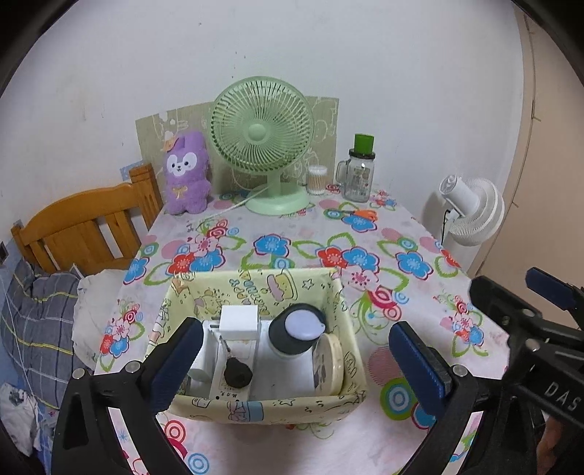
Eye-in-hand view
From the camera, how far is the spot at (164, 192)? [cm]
It's roughly 59.5 cm from the lens.
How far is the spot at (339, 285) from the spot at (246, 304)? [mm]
approx 117 mm
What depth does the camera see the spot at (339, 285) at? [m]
0.236 m, roughly.
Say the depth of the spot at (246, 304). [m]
About 0.271 m from the camera.
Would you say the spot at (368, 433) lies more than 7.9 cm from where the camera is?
yes
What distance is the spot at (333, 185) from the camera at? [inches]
Maybe 26.9 in.
